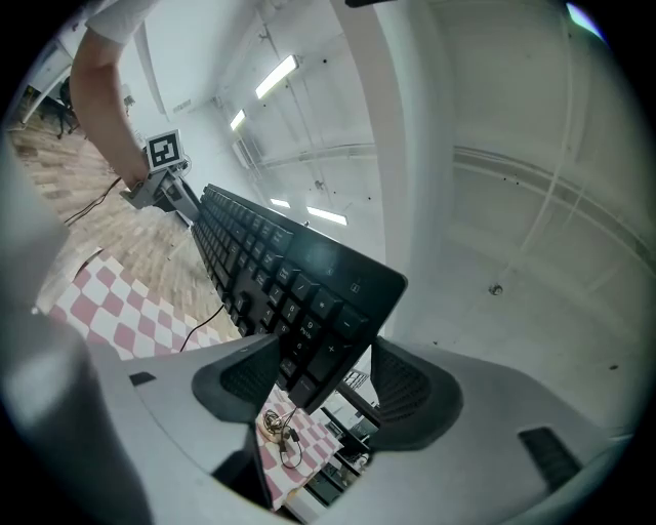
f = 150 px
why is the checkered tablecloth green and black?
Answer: it isn't, the checkered cloth is pinkish-red and white.
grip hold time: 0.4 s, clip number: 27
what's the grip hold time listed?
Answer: the grip hold time is listed as 0.4 s.
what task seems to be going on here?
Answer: holding up a keyboard with grippers
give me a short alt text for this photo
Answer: fisheye view of a gripper holding a black keyboard
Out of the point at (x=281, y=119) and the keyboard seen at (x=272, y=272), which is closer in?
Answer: keyboard seen at (x=272, y=272)
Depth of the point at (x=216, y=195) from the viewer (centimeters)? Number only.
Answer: 25
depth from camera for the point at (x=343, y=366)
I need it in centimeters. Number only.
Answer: 9
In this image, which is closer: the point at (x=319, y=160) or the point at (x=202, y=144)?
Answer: point at (x=319, y=160)
